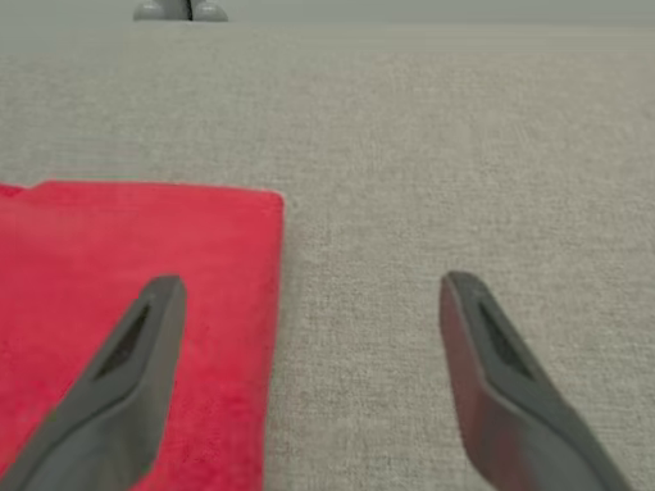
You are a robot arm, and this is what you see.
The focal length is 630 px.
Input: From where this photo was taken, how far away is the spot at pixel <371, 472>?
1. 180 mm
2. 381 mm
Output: 1. 180 mm
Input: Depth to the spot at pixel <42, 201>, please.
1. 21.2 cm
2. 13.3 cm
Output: 1. 21.2 cm
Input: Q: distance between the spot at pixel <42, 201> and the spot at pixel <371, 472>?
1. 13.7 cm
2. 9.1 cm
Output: 1. 13.7 cm
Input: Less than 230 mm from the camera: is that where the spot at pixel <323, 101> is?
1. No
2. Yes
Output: 1. No
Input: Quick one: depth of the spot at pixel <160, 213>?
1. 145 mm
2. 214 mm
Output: 2. 214 mm
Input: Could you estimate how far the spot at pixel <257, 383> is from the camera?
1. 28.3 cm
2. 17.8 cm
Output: 2. 17.8 cm
